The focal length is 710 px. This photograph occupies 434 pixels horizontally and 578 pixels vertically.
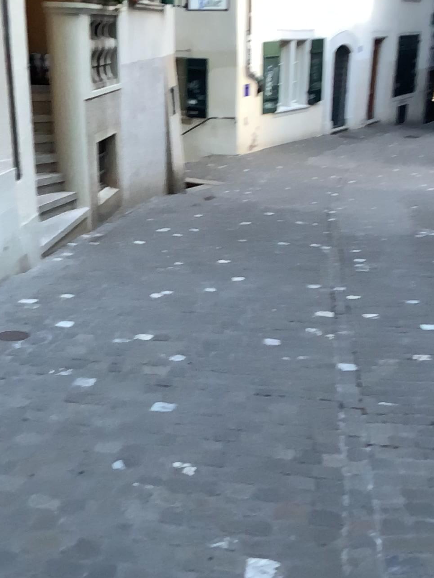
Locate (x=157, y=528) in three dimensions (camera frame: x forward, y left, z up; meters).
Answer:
(2.27, 0.19, -0.74)

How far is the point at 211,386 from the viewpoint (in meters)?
3.48

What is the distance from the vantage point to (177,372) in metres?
3.62

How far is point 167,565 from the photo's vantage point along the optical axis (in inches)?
82.3

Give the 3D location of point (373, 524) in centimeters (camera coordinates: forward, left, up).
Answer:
(237, -50, -75)

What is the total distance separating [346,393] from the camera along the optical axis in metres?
3.48

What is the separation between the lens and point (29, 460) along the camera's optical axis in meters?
2.63

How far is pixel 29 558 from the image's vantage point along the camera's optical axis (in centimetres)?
207

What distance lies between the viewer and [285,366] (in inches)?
150

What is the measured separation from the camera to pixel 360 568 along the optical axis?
2.14 metres

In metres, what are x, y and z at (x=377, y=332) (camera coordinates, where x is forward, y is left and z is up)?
(4.41, -0.98, -0.26)

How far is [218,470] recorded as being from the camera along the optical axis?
8.74 feet
